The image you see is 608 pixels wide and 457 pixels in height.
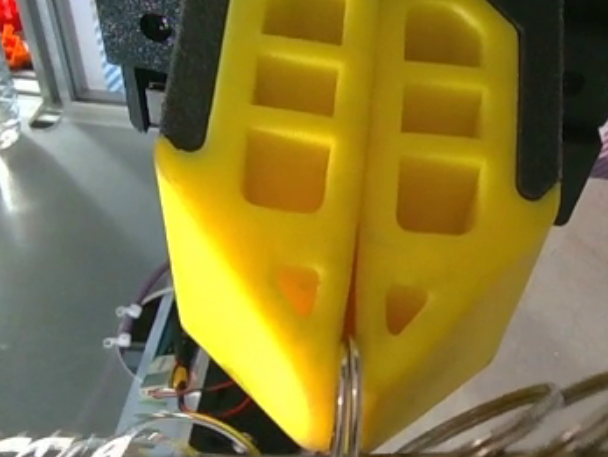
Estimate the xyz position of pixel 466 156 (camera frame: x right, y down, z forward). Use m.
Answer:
(0.020, -0.009, 0.086)

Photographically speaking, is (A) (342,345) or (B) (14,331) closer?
(A) (342,345)

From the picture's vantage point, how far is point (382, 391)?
7.4cm

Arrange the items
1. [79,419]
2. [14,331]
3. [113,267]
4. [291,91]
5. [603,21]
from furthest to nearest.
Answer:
[113,267] → [14,331] → [79,419] → [603,21] → [291,91]

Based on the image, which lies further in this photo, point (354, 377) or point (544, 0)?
point (544, 0)

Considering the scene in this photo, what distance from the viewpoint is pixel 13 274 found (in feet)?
1.806

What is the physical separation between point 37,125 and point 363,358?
692 mm

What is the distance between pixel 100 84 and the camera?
0.744 metres

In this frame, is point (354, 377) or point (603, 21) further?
point (603, 21)

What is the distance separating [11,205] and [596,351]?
0.494m

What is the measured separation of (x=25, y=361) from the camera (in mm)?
487

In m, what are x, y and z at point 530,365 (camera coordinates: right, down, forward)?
(0.169, 0.102, 0.493)

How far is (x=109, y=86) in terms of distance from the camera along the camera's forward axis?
0.744m

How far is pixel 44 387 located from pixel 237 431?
0.453ft

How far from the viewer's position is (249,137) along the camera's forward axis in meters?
0.087

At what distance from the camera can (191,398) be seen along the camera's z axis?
0.459 m

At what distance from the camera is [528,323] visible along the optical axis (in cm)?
52.4

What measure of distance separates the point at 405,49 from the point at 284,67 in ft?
0.060

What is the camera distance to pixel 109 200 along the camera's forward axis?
24.51 inches

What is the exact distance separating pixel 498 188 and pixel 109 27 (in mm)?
84

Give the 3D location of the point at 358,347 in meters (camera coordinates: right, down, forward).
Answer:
(0.006, 0.013, 0.075)

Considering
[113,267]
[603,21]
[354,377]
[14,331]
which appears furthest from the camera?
[113,267]

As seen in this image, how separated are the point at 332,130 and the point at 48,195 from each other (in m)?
0.582
